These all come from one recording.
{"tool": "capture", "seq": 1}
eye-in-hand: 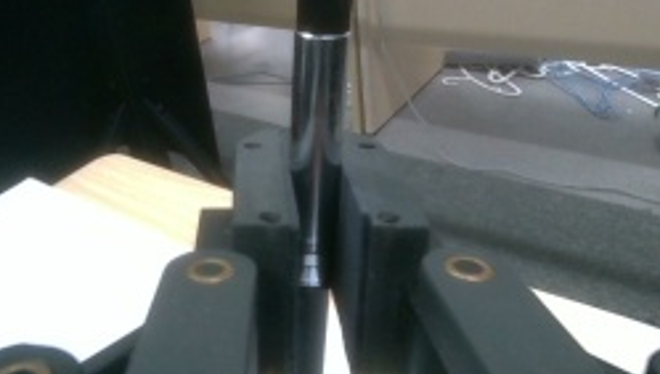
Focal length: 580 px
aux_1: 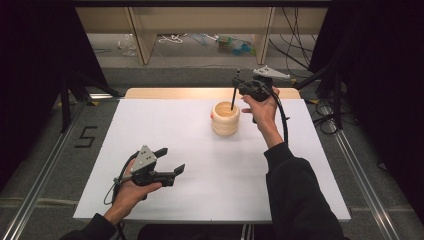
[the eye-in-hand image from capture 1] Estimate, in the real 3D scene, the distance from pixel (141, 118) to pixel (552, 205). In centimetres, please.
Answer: Pixel (552, 205) lies at a distance from pixel (141, 118) of about 107 centimeters.
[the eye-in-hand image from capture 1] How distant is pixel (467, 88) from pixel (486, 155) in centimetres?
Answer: A straight line from pixel (486, 155) to pixel (467, 88) would be 42 centimeters long.
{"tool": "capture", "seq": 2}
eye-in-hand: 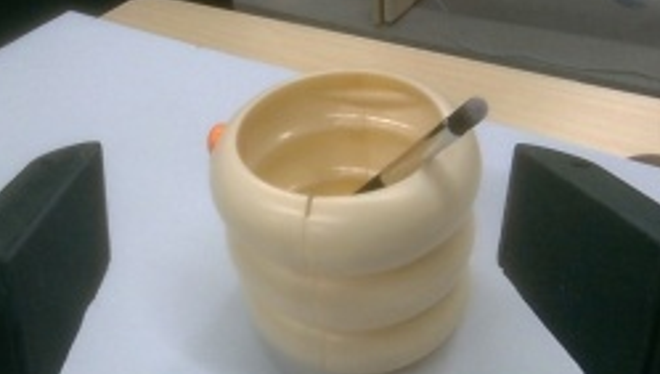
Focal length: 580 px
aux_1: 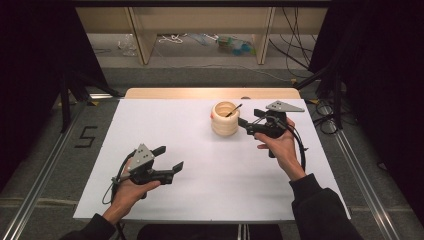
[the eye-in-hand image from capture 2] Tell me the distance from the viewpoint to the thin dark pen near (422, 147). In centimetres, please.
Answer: The distance between the lens and the thin dark pen near (422, 147) is 20 centimeters.
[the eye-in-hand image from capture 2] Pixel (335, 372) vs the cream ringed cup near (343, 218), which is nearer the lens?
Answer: Looking at pixel (335, 372) and the cream ringed cup near (343, 218), the camera sits closer to the cream ringed cup near (343, 218).
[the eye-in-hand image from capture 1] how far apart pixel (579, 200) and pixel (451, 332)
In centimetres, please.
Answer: A straight line from pixel (579, 200) to pixel (451, 332) would be 158 centimeters long.
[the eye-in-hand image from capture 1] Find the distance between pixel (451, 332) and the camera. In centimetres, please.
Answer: The depth of pixel (451, 332) is 7 centimeters.
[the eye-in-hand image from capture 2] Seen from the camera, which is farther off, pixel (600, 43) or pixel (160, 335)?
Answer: Out of pixel (600, 43) and pixel (160, 335), the one further from the camera is pixel (600, 43).
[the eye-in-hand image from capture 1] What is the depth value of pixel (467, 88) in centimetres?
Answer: Measured from the camera, pixel (467, 88) is 206 centimeters away.
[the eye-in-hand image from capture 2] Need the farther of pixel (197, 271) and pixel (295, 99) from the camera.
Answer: For pixel (197, 271) versus pixel (295, 99), the deeper object is pixel (197, 271).
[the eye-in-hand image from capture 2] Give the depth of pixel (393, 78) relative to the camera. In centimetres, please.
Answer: By my estimate, pixel (393, 78) is 24 centimeters from the camera.
